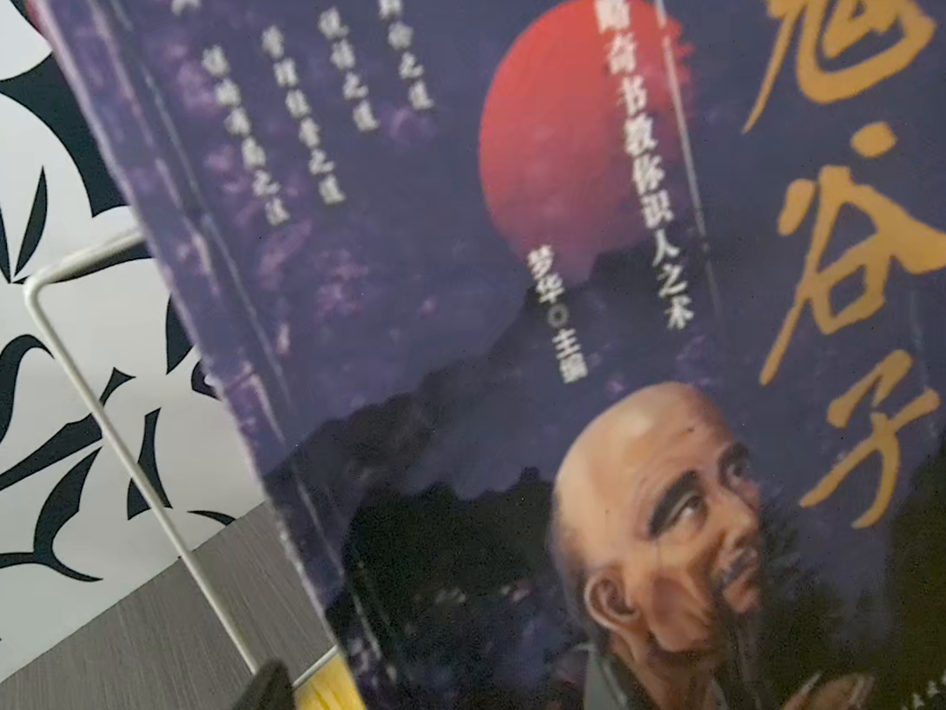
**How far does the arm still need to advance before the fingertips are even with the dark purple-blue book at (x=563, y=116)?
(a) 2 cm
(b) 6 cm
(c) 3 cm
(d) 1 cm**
c

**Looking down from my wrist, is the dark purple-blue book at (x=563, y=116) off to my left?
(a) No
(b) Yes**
a

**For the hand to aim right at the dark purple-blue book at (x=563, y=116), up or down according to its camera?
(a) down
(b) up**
b

